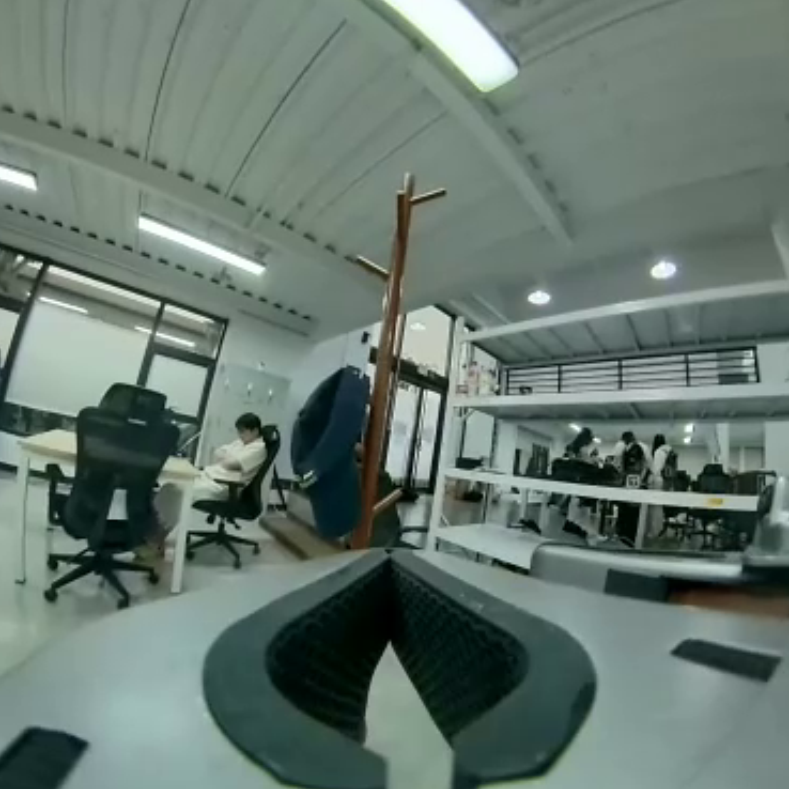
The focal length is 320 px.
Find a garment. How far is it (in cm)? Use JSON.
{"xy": [328, 452], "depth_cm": 49.9}
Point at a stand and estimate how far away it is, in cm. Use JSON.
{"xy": [388, 366], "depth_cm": 62.2}
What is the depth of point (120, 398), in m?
1.274
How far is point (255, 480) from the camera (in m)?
2.454
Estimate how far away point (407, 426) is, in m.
5.818
